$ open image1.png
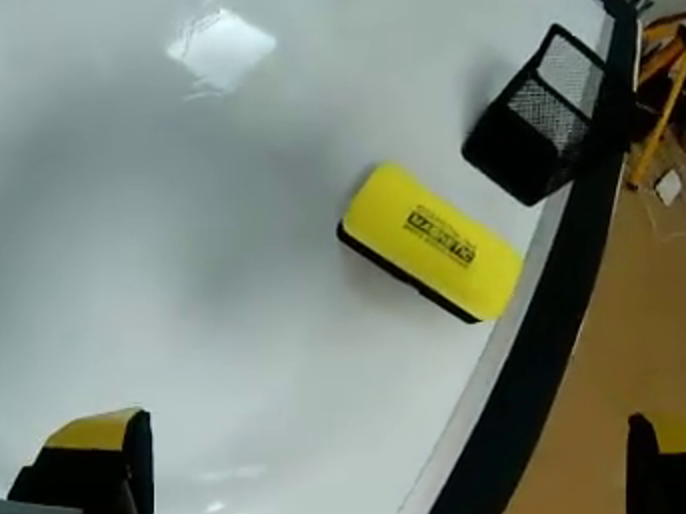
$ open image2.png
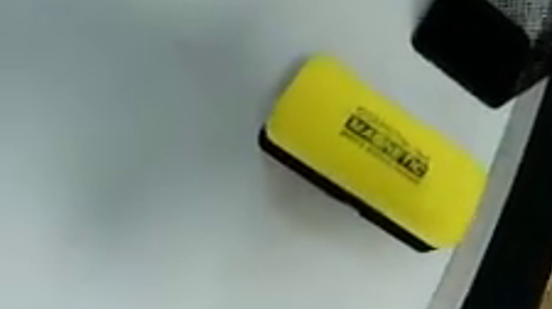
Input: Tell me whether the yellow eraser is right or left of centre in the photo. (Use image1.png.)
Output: Right
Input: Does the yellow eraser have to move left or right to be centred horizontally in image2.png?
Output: Left
